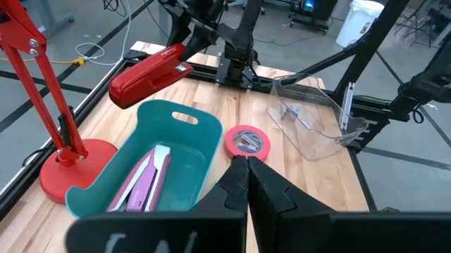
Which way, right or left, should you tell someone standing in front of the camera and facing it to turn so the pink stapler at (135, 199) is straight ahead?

right

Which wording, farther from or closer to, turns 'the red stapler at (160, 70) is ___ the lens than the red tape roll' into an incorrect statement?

farther from

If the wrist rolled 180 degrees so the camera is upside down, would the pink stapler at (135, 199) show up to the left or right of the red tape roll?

right

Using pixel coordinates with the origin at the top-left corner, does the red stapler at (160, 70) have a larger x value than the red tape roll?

no

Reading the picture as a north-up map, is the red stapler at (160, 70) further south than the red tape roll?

no

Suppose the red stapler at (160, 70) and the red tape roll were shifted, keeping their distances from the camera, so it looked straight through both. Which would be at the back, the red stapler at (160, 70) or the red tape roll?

the red tape roll

